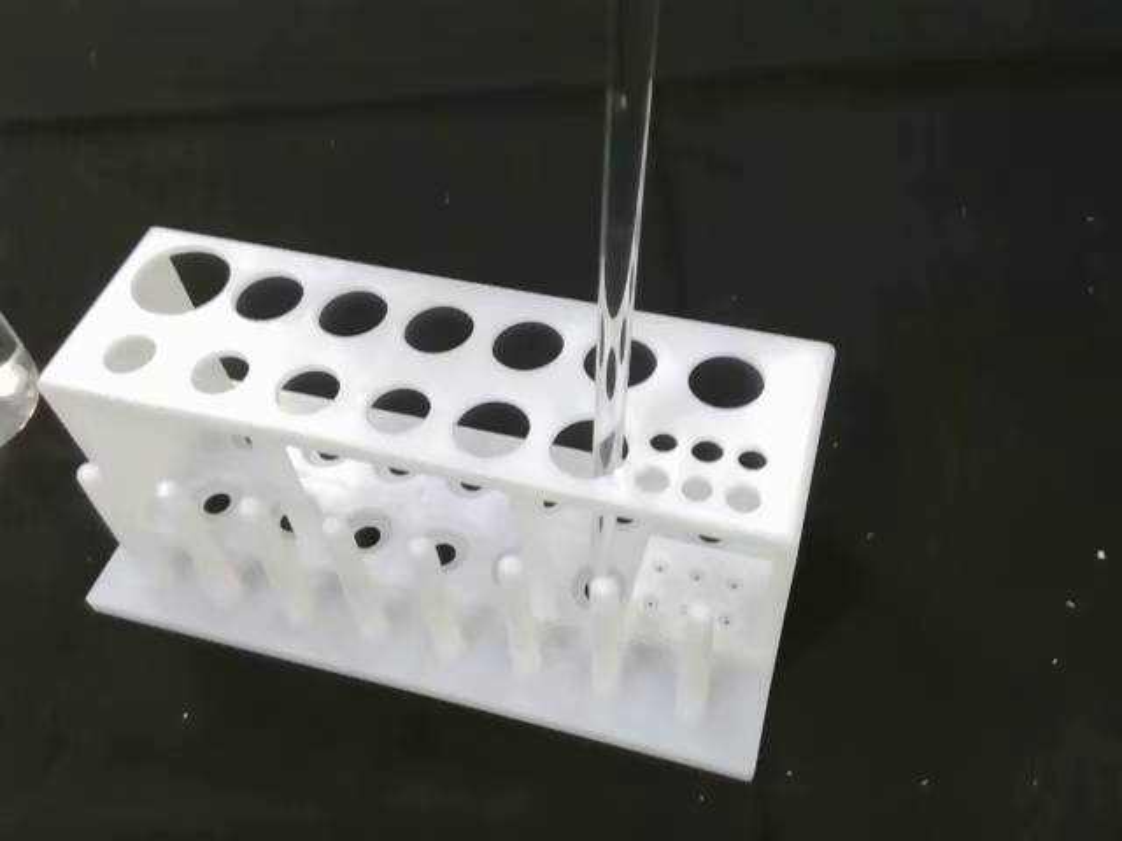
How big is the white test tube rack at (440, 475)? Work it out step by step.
True size ≈ 22.7 cm
Edge pixels: (63, 425), (794, 563)
Size in the image = √((794 - 63)² + (563 - 425)²) = 744 px
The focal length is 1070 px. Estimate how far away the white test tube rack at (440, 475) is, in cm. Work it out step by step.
Depth = focal length × true size / size in the image = 1070 × 22.7 / 744 = 32.6 cm
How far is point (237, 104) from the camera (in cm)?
54.7
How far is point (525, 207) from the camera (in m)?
0.489
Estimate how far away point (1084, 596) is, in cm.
35.8
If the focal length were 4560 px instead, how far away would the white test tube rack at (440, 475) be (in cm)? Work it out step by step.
Depth = focal length × true size / size in the image = 4560 × 22.7 / 744 = 139.1 cm
